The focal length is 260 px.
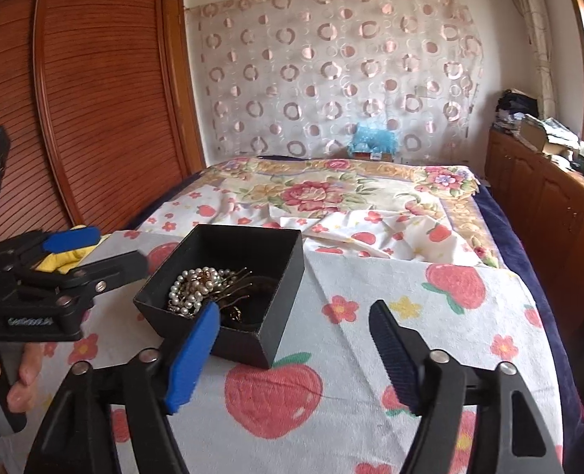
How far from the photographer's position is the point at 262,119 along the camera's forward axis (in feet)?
6.500

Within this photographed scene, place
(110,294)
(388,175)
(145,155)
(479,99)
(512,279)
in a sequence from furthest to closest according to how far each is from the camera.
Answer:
(479,99), (388,175), (145,155), (110,294), (512,279)

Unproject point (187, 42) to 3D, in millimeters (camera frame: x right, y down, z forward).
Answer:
(-938, -1737, 1658)

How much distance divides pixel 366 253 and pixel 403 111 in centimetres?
153.0

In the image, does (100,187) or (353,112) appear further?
(353,112)

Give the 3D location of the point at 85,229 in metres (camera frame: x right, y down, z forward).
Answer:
(-0.188, -0.008, 0.178)

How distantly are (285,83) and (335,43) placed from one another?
508 millimetres

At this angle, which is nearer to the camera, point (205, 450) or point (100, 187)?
point (205, 450)

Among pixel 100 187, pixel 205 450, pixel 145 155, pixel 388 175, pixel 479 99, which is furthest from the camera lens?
pixel 479 99

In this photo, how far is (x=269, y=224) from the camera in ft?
2.954

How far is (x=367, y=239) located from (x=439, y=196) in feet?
1.653

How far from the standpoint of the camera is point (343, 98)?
174.1 centimetres

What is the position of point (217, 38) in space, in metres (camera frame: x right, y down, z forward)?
(-0.633, -1.667, 1.619)

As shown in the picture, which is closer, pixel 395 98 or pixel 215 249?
pixel 215 249

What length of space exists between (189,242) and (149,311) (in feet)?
0.328

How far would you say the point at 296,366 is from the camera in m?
0.196

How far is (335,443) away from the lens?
0.138 metres

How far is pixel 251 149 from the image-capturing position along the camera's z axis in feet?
7.075

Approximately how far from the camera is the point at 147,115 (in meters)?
0.980

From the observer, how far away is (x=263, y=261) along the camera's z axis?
281 millimetres

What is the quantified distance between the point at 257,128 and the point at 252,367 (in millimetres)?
2126

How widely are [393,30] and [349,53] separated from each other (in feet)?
1.317

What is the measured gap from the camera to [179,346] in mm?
76
